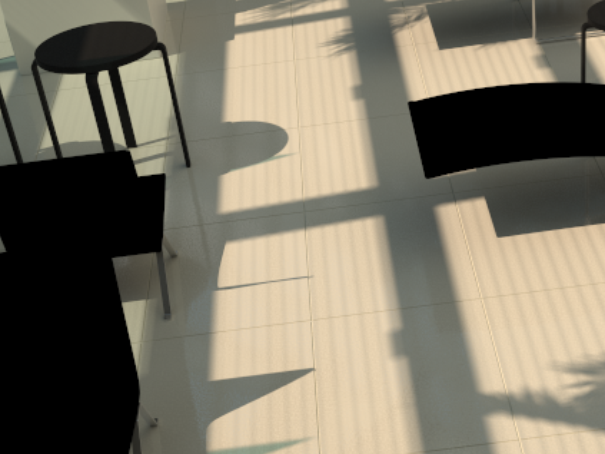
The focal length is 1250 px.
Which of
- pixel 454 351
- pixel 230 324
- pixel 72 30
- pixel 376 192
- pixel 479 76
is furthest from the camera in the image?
pixel 479 76

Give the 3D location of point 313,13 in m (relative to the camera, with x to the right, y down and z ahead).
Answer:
(0.10, -1.52, 9.86)

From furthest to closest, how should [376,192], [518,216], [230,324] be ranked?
[376,192] → [518,216] → [230,324]

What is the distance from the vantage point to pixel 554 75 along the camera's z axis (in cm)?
829

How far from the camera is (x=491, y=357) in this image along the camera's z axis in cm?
556

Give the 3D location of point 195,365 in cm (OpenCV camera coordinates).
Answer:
(-50, 63, 583)

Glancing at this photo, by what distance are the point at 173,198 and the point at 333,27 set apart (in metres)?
2.63

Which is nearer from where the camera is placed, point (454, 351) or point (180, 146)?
point (454, 351)

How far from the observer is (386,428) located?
5.20m

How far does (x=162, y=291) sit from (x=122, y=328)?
1125 mm

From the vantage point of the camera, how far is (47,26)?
9.33m

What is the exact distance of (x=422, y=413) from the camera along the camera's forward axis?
17.3ft

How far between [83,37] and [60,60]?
333 mm

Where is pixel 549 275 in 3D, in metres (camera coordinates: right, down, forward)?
(1.20, 0.23, 6.12)

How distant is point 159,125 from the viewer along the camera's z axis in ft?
27.5

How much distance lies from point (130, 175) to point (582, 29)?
3077mm

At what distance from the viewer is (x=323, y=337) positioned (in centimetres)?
590

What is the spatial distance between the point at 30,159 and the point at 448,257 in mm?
3025

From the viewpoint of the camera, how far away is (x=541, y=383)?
5.34 metres

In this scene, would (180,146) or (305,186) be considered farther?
(180,146)

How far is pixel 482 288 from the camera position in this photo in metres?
6.10

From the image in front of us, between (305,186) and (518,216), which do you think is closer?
(518,216)

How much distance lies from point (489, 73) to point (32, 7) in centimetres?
319
